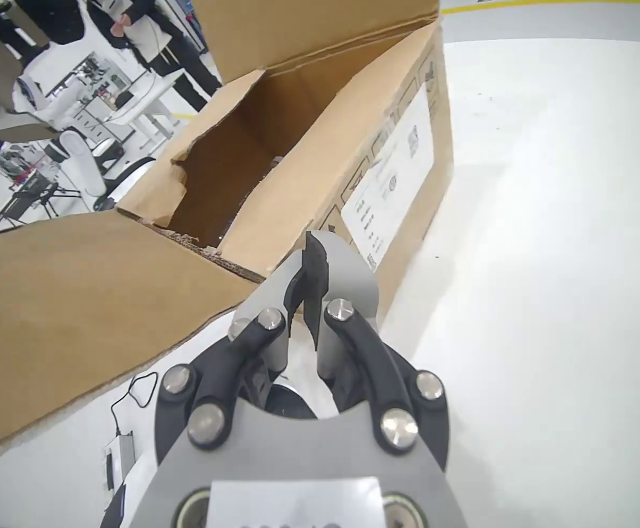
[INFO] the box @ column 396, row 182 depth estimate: 19 centimeters
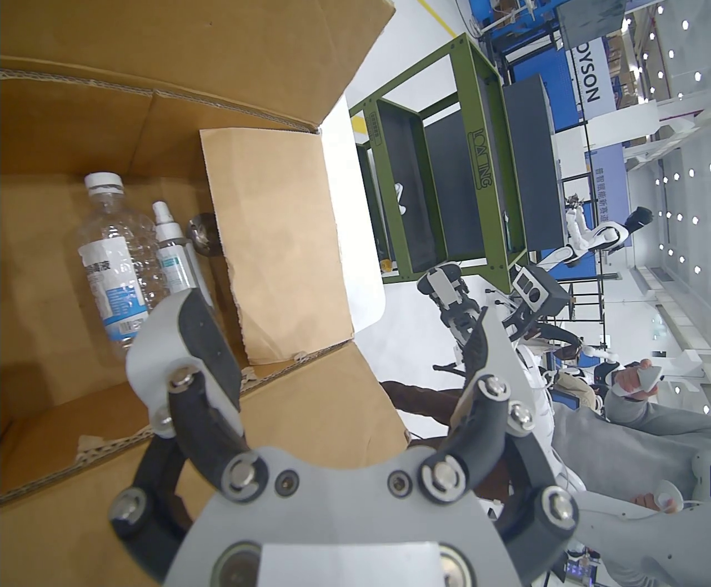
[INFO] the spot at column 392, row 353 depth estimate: 170 centimeters
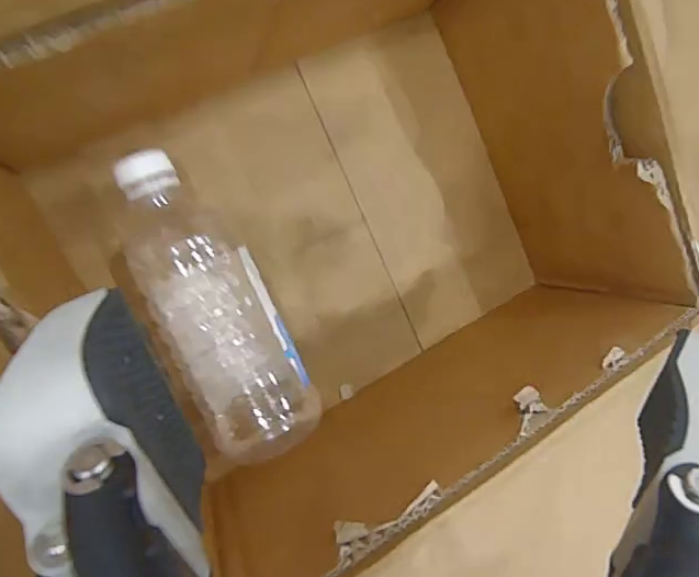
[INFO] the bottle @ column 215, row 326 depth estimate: 30 centimeters
